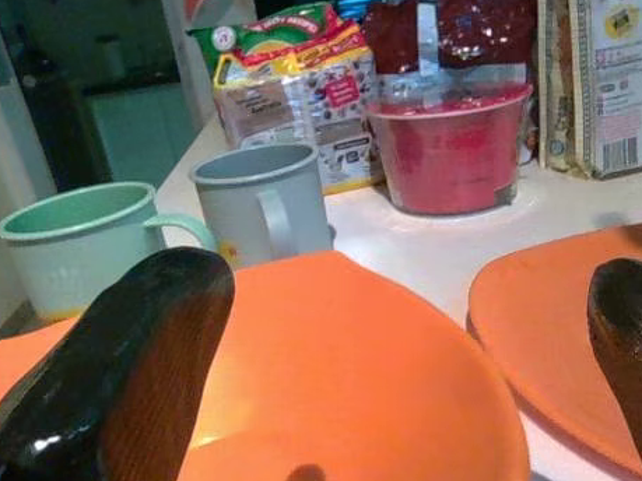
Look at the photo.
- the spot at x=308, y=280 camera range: 0.247 m
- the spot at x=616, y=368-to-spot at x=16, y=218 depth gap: 0.247 m
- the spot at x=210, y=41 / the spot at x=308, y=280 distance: 0.398 m
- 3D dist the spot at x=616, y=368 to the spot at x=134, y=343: 0.073 m
